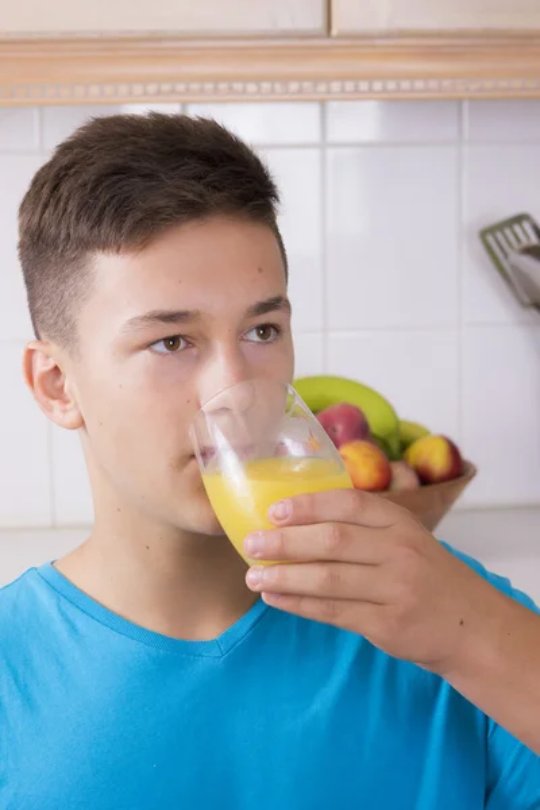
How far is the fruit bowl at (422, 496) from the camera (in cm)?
140.7
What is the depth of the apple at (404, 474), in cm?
141.1
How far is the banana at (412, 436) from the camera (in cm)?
160.2
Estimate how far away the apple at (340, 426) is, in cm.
145.8
